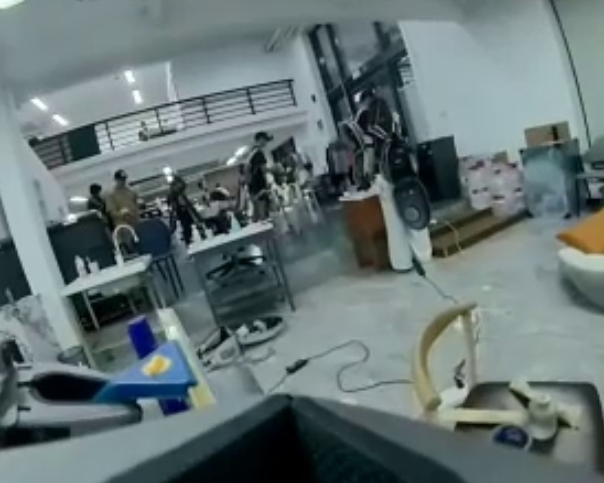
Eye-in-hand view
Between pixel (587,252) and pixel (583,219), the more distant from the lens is pixel (583,219).
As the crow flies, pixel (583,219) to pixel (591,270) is 1.96 m.
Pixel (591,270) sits 1.52 m from the camera.
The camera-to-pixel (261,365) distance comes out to 2.10 m.
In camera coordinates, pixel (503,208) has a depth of 3.54 m.
